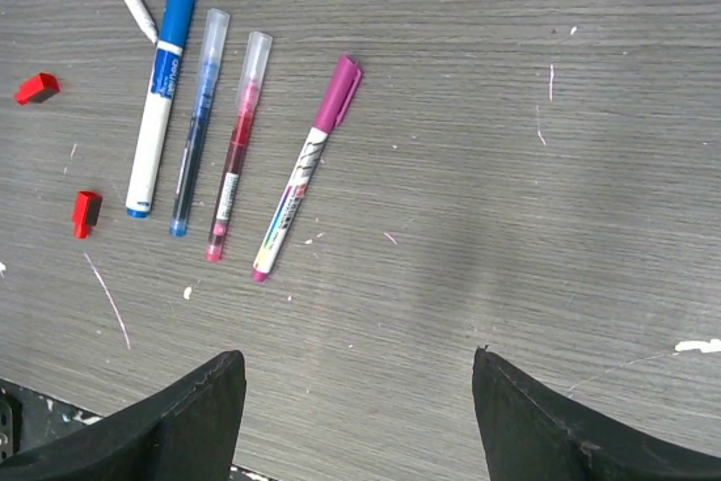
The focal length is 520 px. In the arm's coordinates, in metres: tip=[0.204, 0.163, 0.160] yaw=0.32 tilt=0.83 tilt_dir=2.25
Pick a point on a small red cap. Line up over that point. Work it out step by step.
Small red cap: at (87, 205)
Where the gripper would land: (454, 299)
Error right in the picture ≈ -0.257 m
Error up in the picture ≈ 0.059 m
Picture right, in the arm's axes = (cos(yaw), sin(yaw)) = (cos(0.32), sin(0.32)) = (0.949, 0.315)
Picture up, in the arm's axes = (-sin(yaw), cos(yaw)) = (-0.315, 0.949)
Move = error right × picture right + error up × picture up = -0.257 × (0.949, 0.315) + 0.059 × (-0.315, 0.949) = (-0.262, -0.025) m
New position = tip + move = (0.204, 0.163) + (-0.262, -0.025) = (-0.058, 0.138) m
Distance to move = √((-0.262)² + (-0.025)²) = 0.263 m
Lined up before moving (within 0.02 m)? 0.263 ≥ 0.02, so no
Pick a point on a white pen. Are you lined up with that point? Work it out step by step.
White pen: at (142, 19)
Where the gripper would land: (454, 299)
Error right in the picture ≈ -0.199 m
Error up in the picture ≈ 0.173 m
Picture right, in the arm's axes = (cos(yaw), sin(yaw)) = (cos(0.32), sin(0.32)) = (0.949, 0.315)
Picture up, in the arm's axes = (-sin(yaw), cos(yaw)) = (-0.315, 0.949)
Move = error right × picture right + error up × picture up = -0.199 × (0.949, 0.315) + 0.173 × (-0.315, 0.949) = (-0.243, 0.101) m
New position = tip + move = (0.204, 0.163) + (-0.243, 0.101) = (-0.039, 0.264) m
Distance to move = √((-0.243)² + 0.101²) = 0.263 m
Lined up (within 0.02 m)? 0.263 ≥ 0.02, so no
